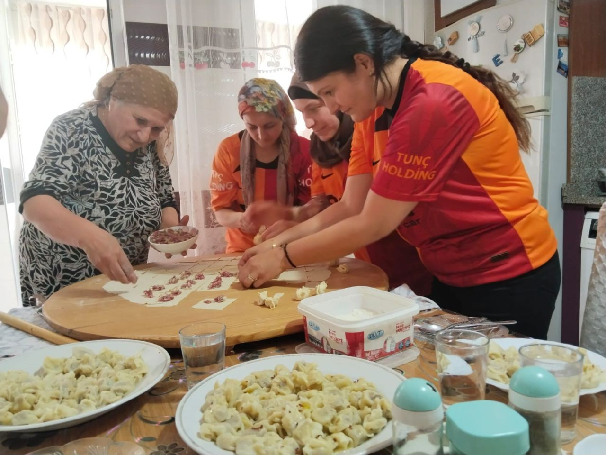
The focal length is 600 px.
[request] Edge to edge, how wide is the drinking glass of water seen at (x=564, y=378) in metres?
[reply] Approx. 0.08 m.
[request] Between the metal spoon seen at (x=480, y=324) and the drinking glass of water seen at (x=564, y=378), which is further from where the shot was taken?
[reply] The metal spoon.
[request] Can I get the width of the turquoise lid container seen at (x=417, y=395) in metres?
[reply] Approx. 0.06 m.
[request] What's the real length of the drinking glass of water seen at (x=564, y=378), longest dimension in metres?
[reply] Approx. 0.13 m.
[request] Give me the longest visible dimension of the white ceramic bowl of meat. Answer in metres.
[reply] Approx. 0.15 m.
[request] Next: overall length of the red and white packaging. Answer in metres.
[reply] Approx. 0.19 m.
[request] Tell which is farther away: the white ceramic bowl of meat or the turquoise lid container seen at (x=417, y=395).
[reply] The white ceramic bowl of meat.
